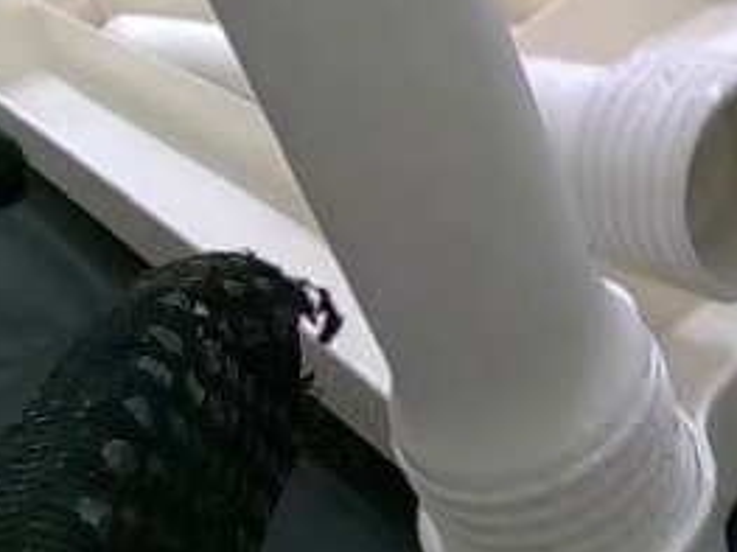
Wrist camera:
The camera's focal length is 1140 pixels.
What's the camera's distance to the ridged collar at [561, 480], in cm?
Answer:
Around 16.0 centimeters.
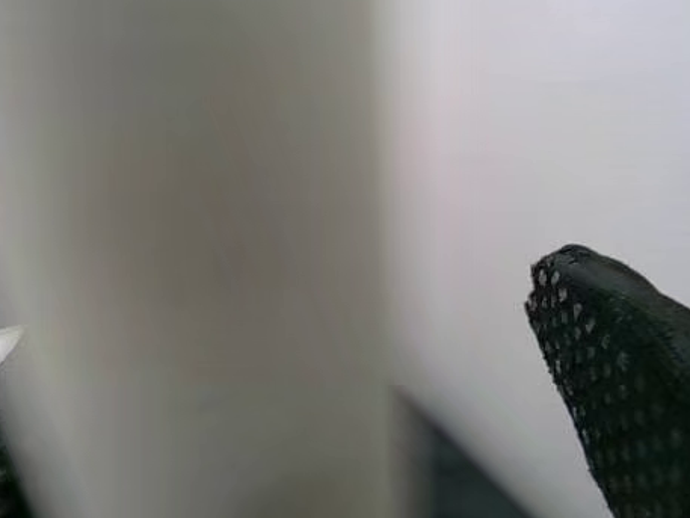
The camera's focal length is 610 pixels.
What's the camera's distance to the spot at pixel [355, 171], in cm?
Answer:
Around 5.2 centimeters.
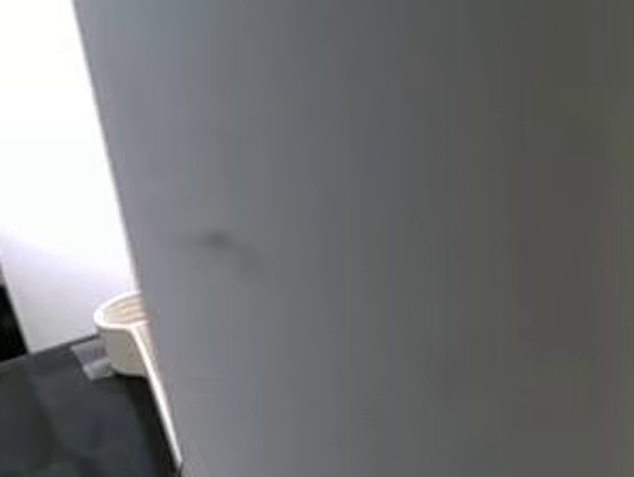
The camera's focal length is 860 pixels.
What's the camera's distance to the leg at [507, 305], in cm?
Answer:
Around 4.4 centimeters.
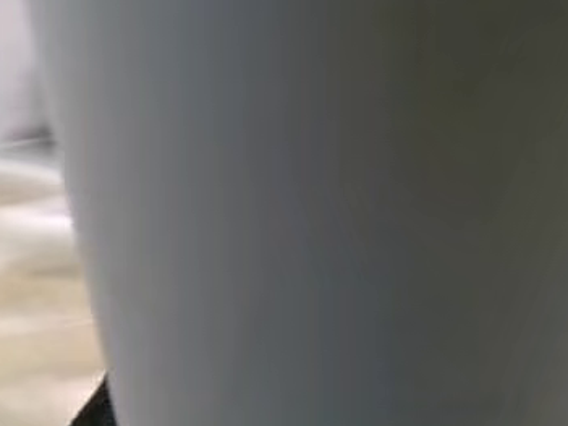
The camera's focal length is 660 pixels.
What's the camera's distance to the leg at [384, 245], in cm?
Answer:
Around 4.3 centimeters.
